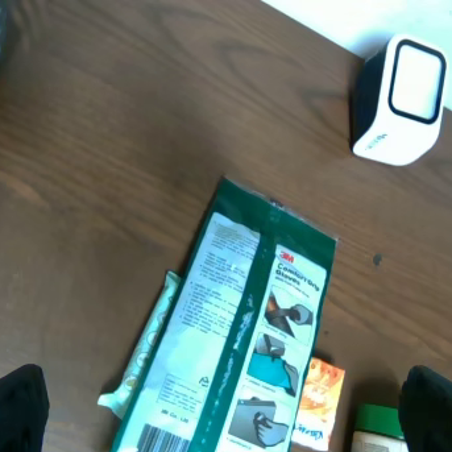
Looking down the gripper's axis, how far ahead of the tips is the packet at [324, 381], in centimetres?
22.3 cm.
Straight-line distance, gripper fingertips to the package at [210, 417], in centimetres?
25.6 cm.
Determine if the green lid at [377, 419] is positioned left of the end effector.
No.
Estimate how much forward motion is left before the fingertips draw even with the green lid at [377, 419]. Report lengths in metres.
0.199 m.
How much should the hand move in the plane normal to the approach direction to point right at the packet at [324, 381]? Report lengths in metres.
0.096 m to the right, then 0.218 m down.
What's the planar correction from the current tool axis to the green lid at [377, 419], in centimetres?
14.1 cm to the right, then 24.1 cm down.
